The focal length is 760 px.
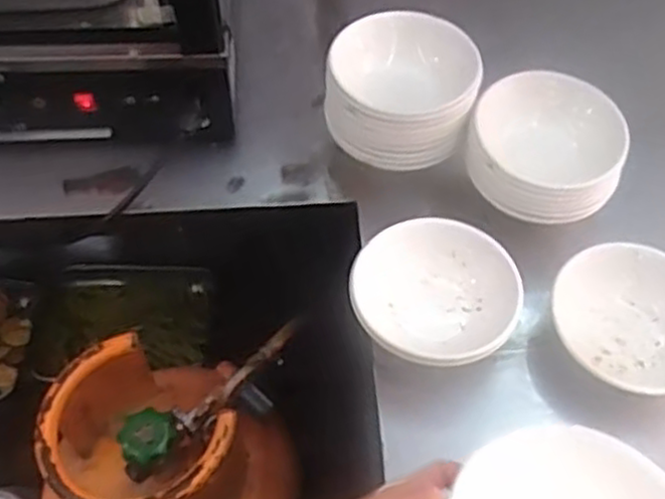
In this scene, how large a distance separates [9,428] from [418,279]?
0.746m

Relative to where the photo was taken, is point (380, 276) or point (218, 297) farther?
point (218, 297)

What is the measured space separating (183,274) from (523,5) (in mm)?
646

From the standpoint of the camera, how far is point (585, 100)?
0.726 meters

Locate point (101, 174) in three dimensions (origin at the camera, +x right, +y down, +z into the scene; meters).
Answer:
(-0.241, -0.078, 0.807)

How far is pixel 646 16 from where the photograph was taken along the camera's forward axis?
990mm

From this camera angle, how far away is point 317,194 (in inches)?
31.03

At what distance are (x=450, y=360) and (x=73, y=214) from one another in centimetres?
41.1

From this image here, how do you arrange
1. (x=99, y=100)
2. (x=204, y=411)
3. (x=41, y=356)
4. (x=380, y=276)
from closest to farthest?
(x=380, y=276), (x=99, y=100), (x=204, y=411), (x=41, y=356)

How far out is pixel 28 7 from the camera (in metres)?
0.781

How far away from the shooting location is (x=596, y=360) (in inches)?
26.42

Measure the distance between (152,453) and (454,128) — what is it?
0.454 m

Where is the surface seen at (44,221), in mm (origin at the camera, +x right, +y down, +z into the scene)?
(-290, -28, 783)

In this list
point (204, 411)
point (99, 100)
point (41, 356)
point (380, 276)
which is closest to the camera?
point (380, 276)

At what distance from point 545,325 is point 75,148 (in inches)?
20.26

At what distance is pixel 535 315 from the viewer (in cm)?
69.5

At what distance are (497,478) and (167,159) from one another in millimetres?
507

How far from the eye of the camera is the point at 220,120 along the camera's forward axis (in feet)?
2.634

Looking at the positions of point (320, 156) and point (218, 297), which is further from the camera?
point (218, 297)

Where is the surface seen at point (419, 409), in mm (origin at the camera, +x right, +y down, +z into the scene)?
(76, 142, 667)

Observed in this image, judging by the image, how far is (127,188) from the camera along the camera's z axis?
2.601 feet

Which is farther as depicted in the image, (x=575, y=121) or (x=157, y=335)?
(x=157, y=335)

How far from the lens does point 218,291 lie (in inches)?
46.35
